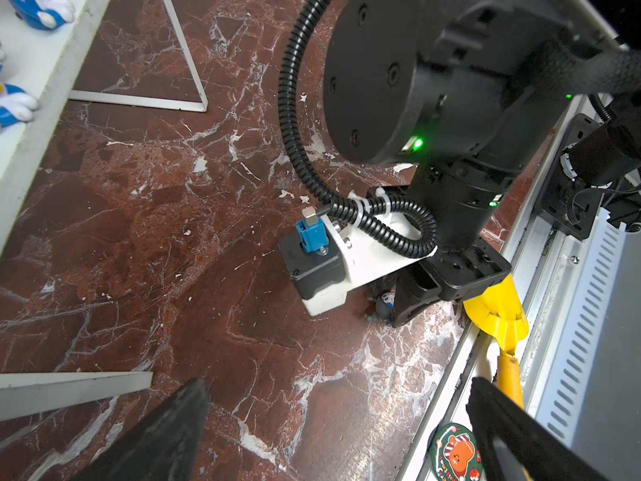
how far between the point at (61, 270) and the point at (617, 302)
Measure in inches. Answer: around 23.5 in
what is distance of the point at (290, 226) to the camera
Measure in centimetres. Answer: around 30.1 cm
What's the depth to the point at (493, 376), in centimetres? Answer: around 26.4 cm
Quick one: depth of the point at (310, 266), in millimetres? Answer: around 148 mm
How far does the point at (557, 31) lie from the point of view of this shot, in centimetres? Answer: around 8.4 cm
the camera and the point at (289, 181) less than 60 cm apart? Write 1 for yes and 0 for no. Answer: 1
